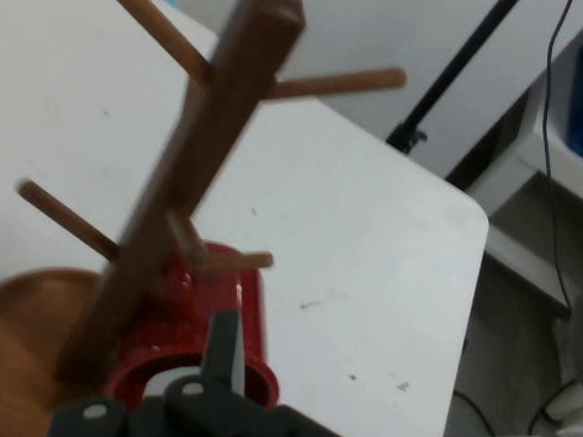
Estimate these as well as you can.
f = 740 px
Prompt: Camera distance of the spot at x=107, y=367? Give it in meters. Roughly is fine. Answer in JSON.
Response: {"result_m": 0.47}

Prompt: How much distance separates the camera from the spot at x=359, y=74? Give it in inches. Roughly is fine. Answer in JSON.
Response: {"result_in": 13}

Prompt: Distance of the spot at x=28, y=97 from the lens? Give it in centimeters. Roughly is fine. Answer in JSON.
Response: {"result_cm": 62}

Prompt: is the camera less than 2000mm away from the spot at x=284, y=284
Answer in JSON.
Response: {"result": true}

